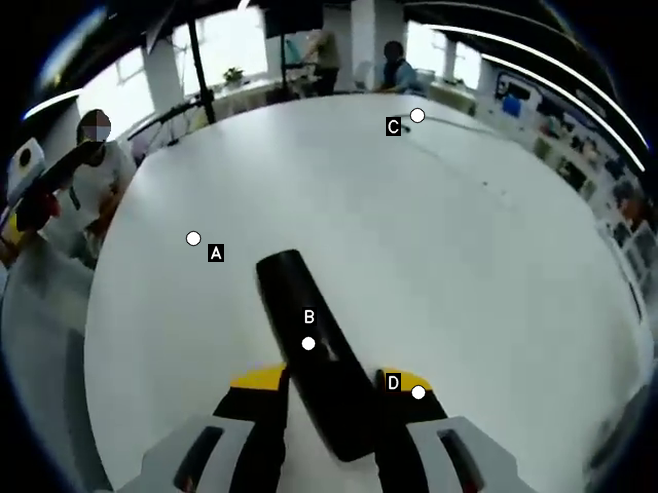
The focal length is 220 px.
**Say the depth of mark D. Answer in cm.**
7.6 cm

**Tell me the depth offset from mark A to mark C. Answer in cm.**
27.6 cm

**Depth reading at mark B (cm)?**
12.4 cm

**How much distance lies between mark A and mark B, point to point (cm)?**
17.5 cm

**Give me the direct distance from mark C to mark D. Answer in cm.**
66.6 cm

